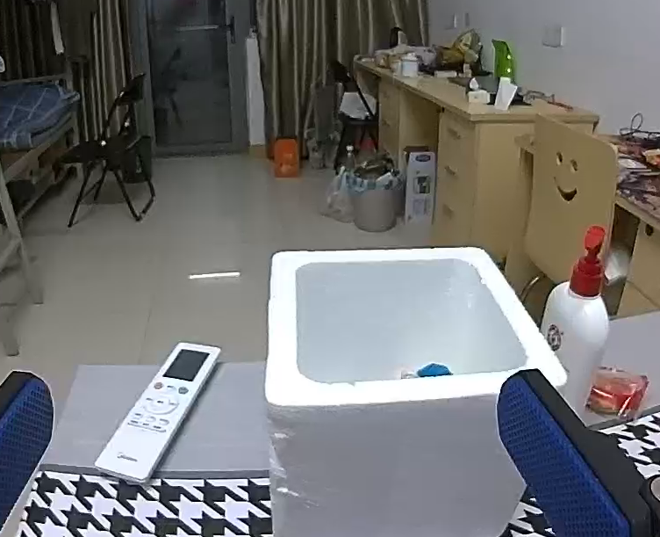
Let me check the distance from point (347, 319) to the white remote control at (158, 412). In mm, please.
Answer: My estimate is 191mm.
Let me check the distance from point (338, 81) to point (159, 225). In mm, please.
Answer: My estimate is 1429mm.
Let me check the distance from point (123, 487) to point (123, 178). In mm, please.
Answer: My estimate is 2950mm.
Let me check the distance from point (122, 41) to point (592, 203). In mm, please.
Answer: My estimate is 3260mm.
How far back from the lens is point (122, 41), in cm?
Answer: Somewhere near 328.5cm.
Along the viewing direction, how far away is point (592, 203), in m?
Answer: 1.164m or so.
